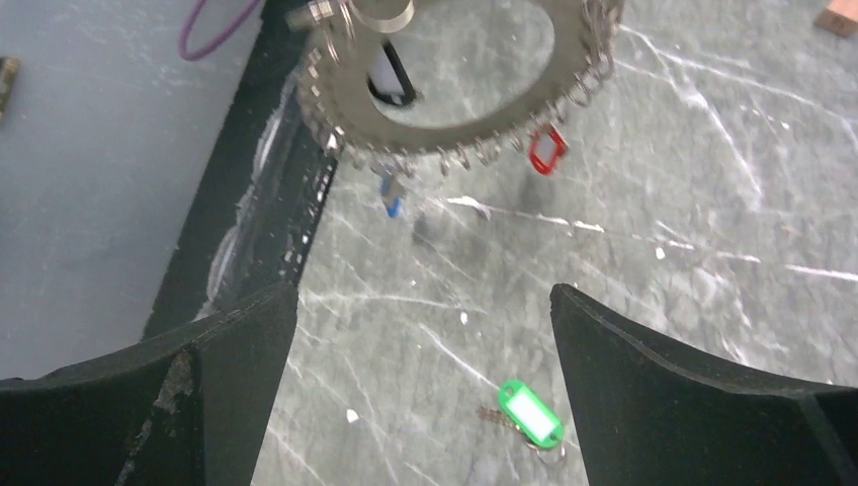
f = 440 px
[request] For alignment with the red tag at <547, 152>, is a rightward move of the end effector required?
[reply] yes
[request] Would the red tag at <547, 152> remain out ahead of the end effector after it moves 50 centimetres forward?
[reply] no
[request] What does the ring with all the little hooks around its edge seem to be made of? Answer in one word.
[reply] Metal
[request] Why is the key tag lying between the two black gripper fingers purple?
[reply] The tag between the gripper fingers is actually green, not purple.
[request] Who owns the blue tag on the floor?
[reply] The photo can't tell us who owns the blue tag.
